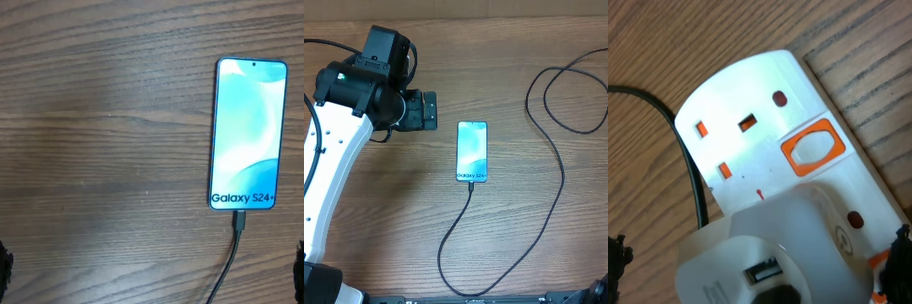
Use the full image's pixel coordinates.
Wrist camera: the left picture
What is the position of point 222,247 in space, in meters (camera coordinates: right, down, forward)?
(0.079, 0.106, 0.339)

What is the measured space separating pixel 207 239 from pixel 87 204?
0.14 metres

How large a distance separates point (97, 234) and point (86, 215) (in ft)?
0.08

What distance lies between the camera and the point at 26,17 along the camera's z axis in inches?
10.89

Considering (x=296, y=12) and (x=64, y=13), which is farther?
(x=296, y=12)

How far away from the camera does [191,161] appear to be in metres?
0.32

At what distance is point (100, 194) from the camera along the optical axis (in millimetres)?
311

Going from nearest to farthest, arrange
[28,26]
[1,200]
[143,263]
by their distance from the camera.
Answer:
[28,26] → [1,200] → [143,263]

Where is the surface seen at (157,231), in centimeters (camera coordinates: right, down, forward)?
(0.7, 8.5, 32.6)

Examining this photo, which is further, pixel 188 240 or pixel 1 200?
pixel 188 240

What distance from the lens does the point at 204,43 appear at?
302 millimetres

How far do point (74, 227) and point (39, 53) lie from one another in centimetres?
17.3

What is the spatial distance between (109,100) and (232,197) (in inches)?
6.38

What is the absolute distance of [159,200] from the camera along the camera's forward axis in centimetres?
32.1

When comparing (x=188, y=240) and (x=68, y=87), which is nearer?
(x=68, y=87)

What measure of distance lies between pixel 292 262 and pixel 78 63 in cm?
32.4

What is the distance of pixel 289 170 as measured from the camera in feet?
1.10

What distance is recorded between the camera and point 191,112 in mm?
311

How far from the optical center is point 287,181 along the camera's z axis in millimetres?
338

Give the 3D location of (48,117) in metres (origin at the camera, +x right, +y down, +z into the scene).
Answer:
(-0.099, -0.033, 0.293)

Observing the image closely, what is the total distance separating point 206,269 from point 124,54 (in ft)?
0.80

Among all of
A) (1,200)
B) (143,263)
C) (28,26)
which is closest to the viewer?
(28,26)

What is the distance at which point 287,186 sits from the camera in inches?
13.34
